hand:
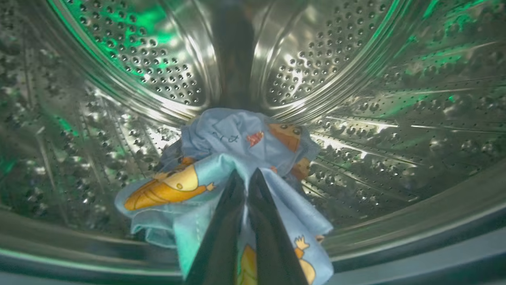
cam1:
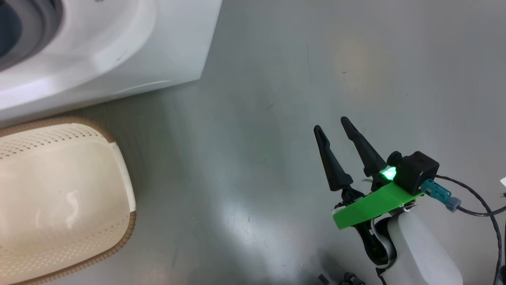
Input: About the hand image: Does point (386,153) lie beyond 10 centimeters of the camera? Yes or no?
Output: yes
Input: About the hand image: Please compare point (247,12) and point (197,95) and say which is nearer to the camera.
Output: point (247,12)
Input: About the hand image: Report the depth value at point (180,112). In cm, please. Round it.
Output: around 37 centimeters
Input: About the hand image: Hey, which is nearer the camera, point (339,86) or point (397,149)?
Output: point (397,149)
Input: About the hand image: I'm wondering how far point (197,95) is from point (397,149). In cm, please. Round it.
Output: around 32 centimeters
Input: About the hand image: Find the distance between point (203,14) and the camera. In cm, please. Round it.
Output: around 26 centimeters
